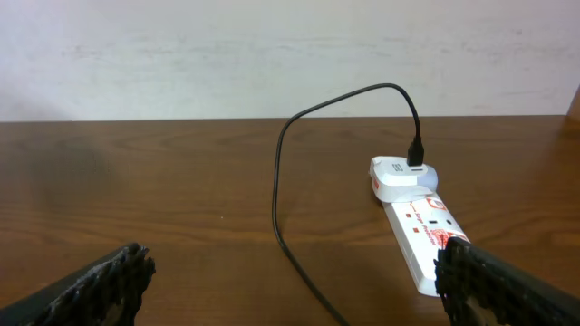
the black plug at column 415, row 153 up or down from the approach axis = Down.
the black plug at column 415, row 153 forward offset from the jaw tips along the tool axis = 24.0 cm.
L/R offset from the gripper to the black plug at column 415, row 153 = 14.6 cm to the right.
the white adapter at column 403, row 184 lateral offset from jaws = 12.8 cm to the right.
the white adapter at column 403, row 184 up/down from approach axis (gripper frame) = 8.8 cm down.
